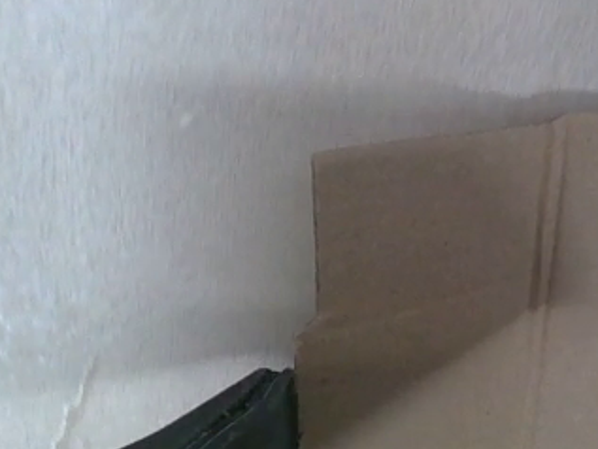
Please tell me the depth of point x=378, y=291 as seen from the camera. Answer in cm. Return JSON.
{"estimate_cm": 15.7}
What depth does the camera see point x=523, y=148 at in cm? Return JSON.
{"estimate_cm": 15.2}
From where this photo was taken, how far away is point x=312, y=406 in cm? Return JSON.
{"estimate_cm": 16.0}
